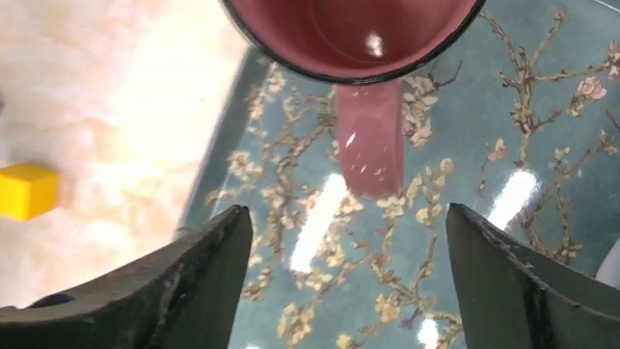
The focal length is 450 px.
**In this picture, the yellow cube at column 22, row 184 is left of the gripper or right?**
left

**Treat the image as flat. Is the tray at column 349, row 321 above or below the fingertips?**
below

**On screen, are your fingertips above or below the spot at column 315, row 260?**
above

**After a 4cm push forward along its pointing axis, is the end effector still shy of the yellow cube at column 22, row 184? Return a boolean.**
true

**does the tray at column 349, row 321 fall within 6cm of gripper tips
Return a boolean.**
false

